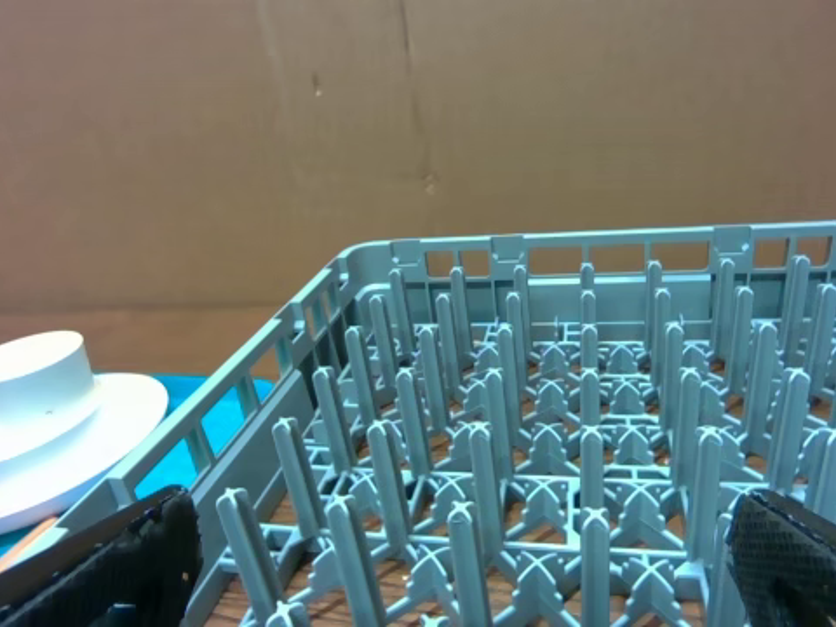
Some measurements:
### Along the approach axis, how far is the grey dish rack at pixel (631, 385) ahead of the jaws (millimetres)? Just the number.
284

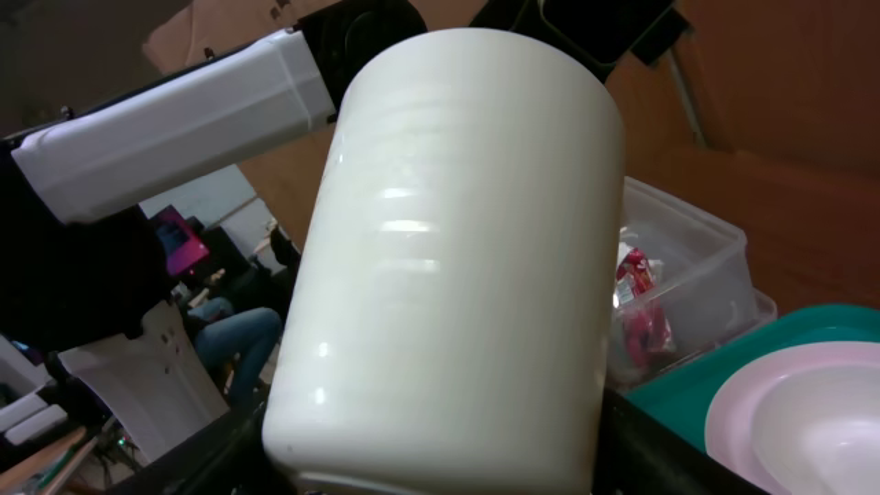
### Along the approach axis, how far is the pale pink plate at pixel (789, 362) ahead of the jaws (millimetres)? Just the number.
233

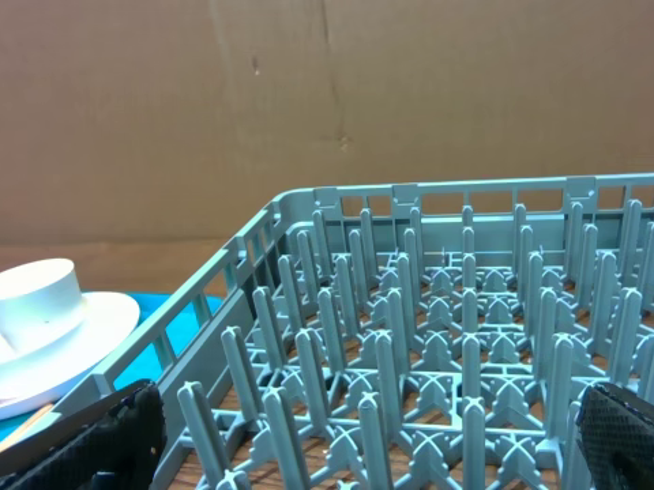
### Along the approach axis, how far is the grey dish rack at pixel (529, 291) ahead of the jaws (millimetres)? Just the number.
272

